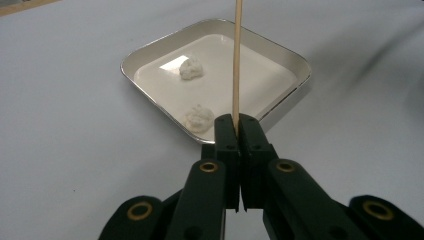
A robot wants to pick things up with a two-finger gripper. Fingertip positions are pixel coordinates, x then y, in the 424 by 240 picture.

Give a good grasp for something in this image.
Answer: [[169, 74], [213, 71]]

